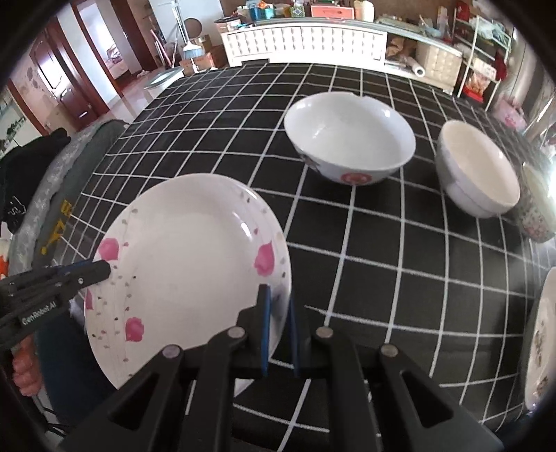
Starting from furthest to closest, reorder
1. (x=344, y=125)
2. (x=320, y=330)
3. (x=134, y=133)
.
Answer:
(x=134, y=133) → (x=344, y=125) → (x=320, y=330)

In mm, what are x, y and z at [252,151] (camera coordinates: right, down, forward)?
(-30, -97, 230)

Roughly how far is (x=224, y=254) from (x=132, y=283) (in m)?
0.098

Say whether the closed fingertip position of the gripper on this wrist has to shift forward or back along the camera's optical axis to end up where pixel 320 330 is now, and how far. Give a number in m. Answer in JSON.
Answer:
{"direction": "back", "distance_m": 0.051}

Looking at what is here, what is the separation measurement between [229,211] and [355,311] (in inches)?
4.79

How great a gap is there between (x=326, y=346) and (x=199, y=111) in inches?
14.49

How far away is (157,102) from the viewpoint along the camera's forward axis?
1.181ft

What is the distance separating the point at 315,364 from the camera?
6.6cm

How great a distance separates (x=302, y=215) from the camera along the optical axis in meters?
0.187

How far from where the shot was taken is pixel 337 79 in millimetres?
293

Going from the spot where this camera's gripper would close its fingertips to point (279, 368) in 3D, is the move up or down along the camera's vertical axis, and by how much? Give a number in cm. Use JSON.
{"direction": "down", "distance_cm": 6.2}

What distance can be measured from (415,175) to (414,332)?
0.525 feet

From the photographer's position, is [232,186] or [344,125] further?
[344,125]

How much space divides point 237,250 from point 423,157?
0.234 m

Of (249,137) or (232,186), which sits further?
(249,137)

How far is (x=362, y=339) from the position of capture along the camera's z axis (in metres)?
0.137

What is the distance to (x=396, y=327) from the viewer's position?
0.445 ft

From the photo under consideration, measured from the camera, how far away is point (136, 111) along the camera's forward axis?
4.505 ft

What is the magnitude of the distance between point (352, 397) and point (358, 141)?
210 mm

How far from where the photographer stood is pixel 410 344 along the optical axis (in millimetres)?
127

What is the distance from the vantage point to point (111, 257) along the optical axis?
0.505 ft

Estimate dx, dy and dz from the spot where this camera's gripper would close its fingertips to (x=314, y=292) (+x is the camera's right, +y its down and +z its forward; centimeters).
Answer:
(2.6, 0.7, 2.8)

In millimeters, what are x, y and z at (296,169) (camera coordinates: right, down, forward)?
(19, -67, 210)

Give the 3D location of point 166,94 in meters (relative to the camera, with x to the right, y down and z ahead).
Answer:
(-0.266, -0.335, 0.371)

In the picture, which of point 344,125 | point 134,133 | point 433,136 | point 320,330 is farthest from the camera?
point 134,133

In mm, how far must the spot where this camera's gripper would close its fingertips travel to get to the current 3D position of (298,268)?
42
